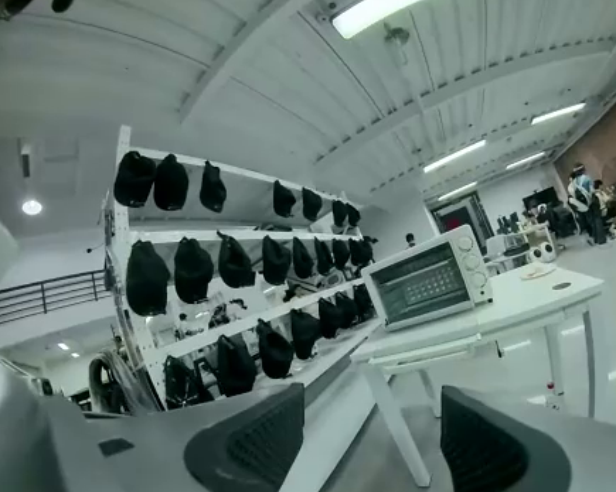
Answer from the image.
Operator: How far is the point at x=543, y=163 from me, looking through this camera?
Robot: The point at x=543, y=163 sits about 290.0 cm away.
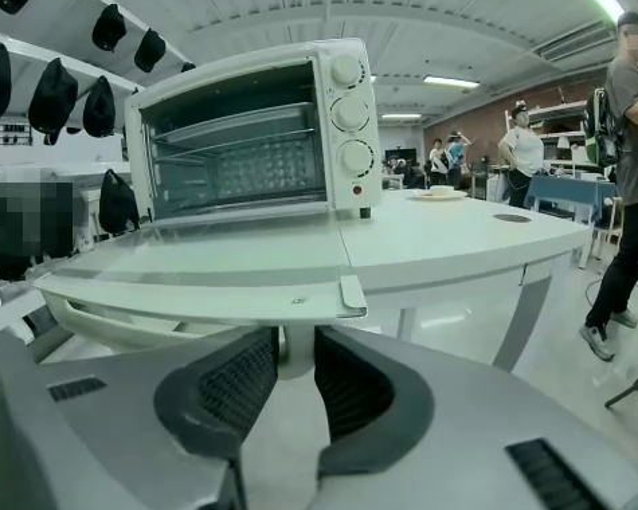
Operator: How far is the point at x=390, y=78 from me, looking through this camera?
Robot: The point at x=390, y=78 sits about 310.9 cm away.
